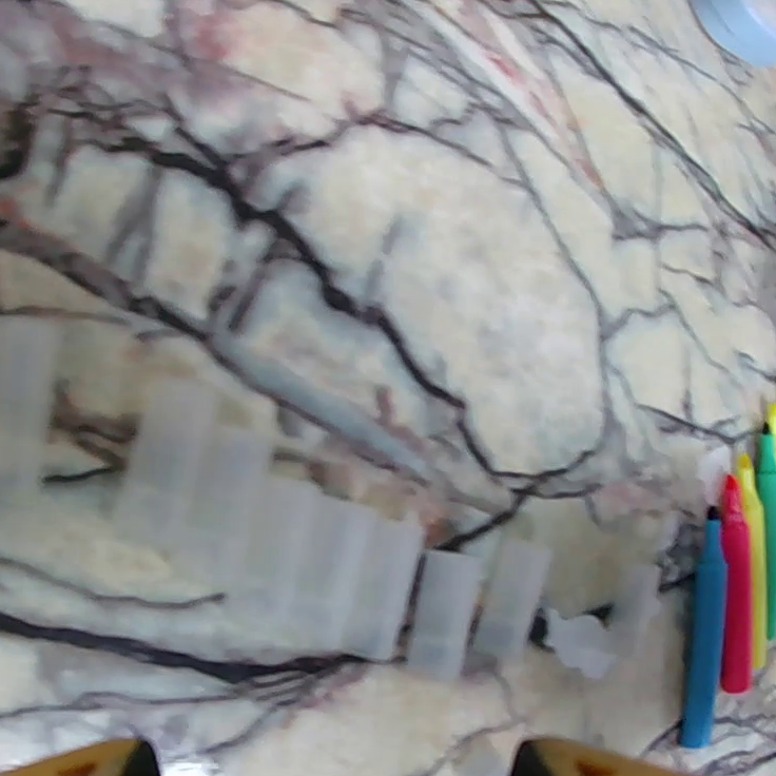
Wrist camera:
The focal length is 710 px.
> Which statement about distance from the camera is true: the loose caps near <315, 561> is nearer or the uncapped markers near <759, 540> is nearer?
the loose caps is nearer
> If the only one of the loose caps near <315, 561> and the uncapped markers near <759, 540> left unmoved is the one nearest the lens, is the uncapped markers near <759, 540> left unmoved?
no
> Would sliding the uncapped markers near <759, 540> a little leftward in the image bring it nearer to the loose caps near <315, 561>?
yes
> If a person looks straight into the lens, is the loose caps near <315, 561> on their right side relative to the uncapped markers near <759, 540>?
yes
